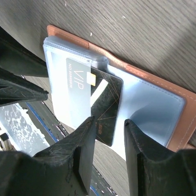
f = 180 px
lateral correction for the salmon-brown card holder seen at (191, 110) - Right
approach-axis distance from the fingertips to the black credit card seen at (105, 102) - 12 millimetres
